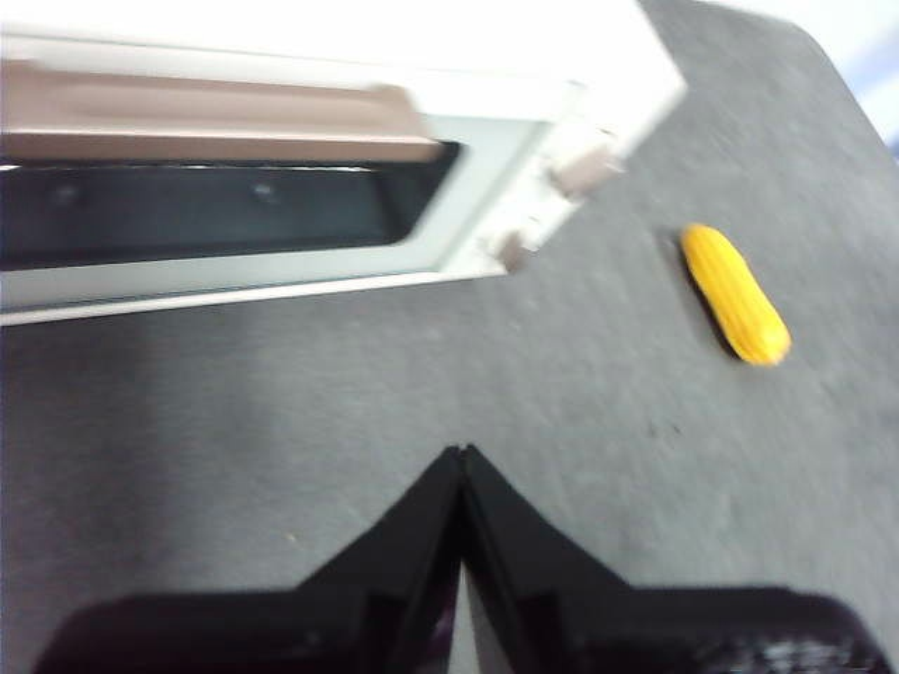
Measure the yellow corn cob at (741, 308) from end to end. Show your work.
Physical span ≈ 14.1 cm
Edges: (689, 226), (776, 363)
Span in the image = sqrt((776 - 689)^2 + (363 - 226)^2) = 162 px
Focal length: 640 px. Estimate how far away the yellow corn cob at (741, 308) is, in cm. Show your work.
Depth = focal length * physical span / span in the image = 640 * 14.1 / 162 = 55.7 cm
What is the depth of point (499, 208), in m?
0.351
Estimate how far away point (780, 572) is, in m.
0.464
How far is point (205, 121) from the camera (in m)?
0.198
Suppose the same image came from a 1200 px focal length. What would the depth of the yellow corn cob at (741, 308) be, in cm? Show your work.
Depth = focal length * physical span / span in the image = 1200 * 14.1 / 162 = 104.4 cm
